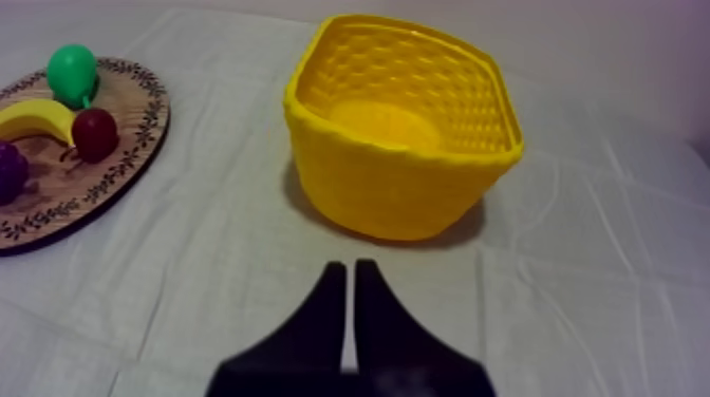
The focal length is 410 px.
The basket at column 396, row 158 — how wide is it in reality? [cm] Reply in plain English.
Measured across, the basket at column 396, row 158 comes to 16.2 cm.
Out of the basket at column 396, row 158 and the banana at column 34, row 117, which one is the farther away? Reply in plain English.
Of the basket at column 396, row 158 and the banana at column 34, row 117, the one sitting further away is the banana.
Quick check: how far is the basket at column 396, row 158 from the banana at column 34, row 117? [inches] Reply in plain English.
Straight-line distance, the basket at column 396, row 158 to the banana at column 34, row 117: 14.7 in.
